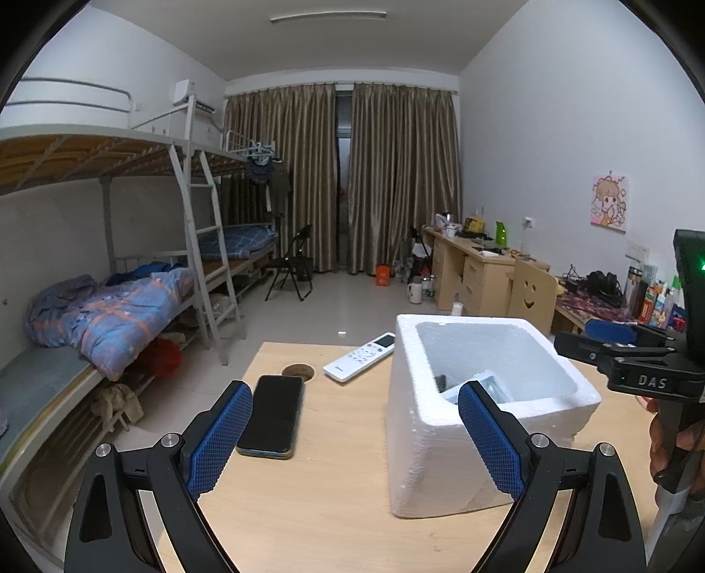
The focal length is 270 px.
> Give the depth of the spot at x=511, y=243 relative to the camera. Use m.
The spot at x=511, y=243 has a depth from the camera of 2.070 metres.
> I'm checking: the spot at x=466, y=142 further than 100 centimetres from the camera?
Yes
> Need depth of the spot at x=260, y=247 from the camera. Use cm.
The z-distance from the camera to the spot at x=260, y=247 is 298.2 centimetres.
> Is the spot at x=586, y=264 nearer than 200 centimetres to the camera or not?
Yes
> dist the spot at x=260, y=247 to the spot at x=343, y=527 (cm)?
In the real scene, the spot at x=260, y=247 and the spot at x=343, y=527 are separated by 312.0 centimetres, point to point.
